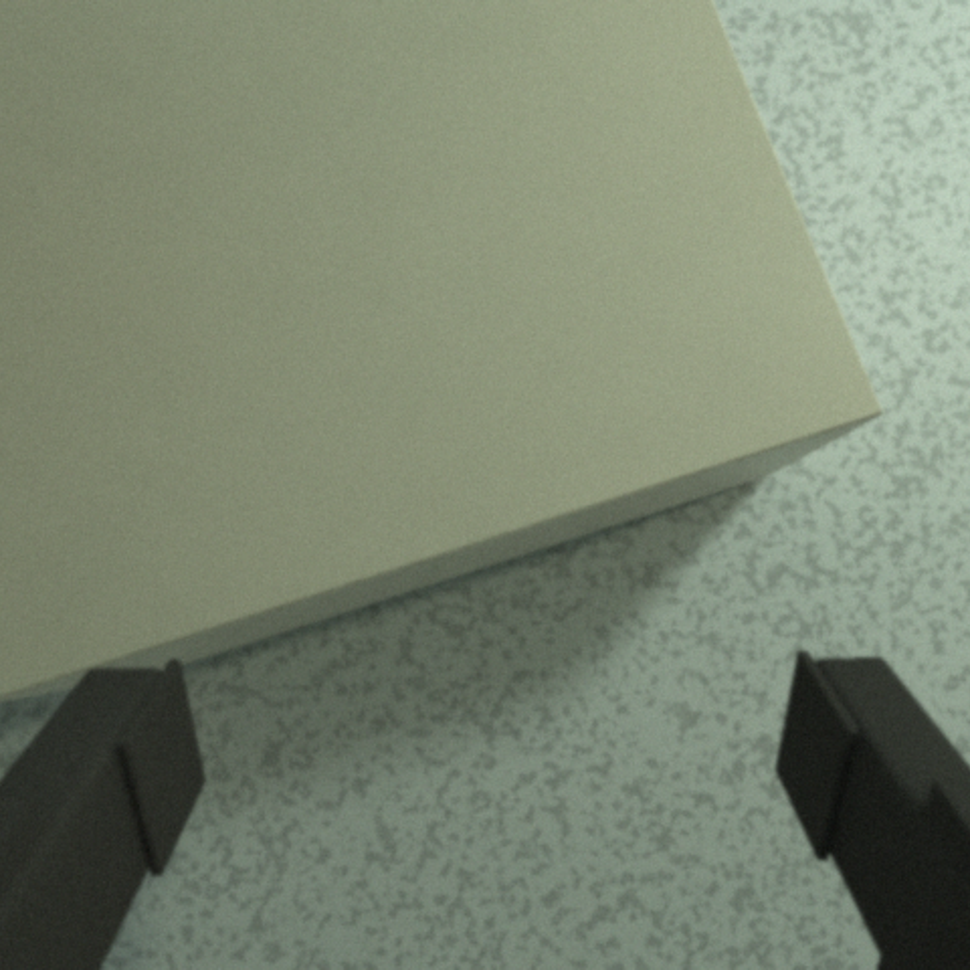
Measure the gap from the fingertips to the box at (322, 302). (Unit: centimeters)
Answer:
approximately 14.4 centimeters
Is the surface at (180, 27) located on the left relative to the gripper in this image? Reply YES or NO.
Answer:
YES
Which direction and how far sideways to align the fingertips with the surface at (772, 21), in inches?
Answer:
4.9 inches right
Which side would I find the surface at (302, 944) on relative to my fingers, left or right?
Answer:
left
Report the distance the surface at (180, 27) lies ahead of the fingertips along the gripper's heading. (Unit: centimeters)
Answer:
approximately 18.1 centimeters
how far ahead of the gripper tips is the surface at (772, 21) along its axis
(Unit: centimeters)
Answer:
approximately 29.7 centimeters
